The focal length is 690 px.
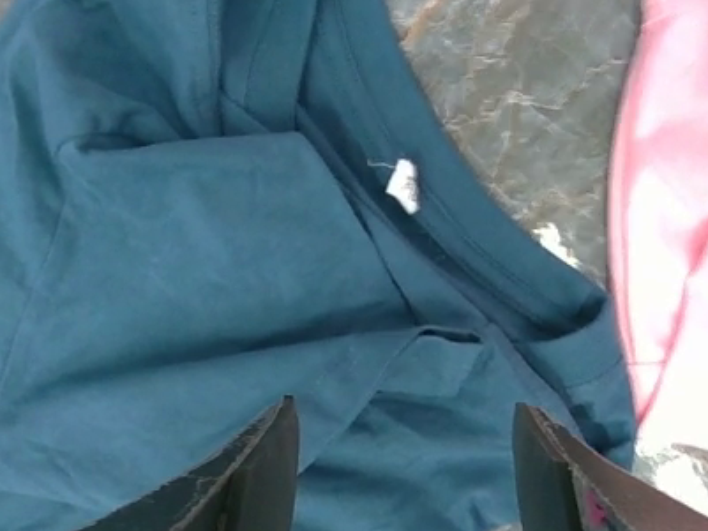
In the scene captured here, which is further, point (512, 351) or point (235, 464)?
point (512, 351)

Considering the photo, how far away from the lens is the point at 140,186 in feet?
0.826

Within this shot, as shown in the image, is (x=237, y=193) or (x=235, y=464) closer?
(x=235, y=464)

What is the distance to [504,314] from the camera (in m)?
0.259

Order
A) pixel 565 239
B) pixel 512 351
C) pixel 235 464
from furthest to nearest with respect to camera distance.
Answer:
pixel 565 239
pixel 512 351
pixel 235 464

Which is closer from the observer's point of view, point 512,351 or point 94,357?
point 512,351

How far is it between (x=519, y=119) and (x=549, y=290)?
0.066m

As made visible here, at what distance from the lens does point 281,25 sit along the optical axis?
0.266 metres

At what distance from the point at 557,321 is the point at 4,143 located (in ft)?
0.689

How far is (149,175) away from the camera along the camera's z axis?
24.8cm

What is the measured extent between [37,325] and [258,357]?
92 millimetres

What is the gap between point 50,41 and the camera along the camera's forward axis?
0.791 ft

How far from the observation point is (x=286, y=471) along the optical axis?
5.27 inches

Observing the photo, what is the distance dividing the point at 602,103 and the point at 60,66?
0.190 metres

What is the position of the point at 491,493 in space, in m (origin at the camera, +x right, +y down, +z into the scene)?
(0.053, 0.088, 0.257)

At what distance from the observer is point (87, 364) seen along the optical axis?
28.1 cm

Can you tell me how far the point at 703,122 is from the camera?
0.237m

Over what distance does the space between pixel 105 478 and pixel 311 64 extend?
0.585 feet

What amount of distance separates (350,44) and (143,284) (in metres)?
0.122

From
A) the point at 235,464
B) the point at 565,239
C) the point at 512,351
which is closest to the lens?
the point at 235,464

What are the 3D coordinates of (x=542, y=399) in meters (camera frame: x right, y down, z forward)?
(0.067, 0.048, 0.239)

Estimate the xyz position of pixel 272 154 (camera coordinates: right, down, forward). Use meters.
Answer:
(-0.028, -0.039, 0.251)

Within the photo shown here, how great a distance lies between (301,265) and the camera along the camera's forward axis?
26.1 centimetres
